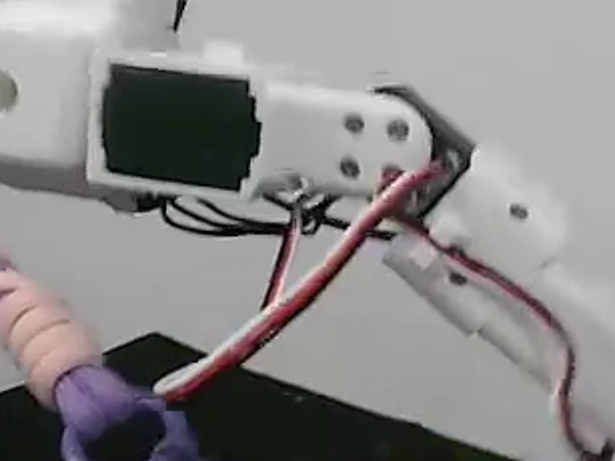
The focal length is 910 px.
Report the depth value at the point at <303, 365>. In inches, please. Round it.
Looks like 34in.
The point at <585, 73> and the point at <193, 13>: which of them is farther from the lens?
The point at <193, 13> is the more distant one.
In the actual world, the point at <193, 13> is how far from the point at <357, 435>? In inches, please. Round it.
It comes to 17in.
Camera-to-point at <491, 137> range? In inches, please. Round it.
The point at <491, 137> sits about 29in away.
Give me the depth of the point at <361, 389>. In inches, please. Round it.
It's roughly 33in from the lens.
Are the camera and the point at <357, 435> more than 56in apart? (Y/N)
N.
What depth does the camera see the point at <197, 405> at? In inches, please. Round it.
Somewhere near 30in.
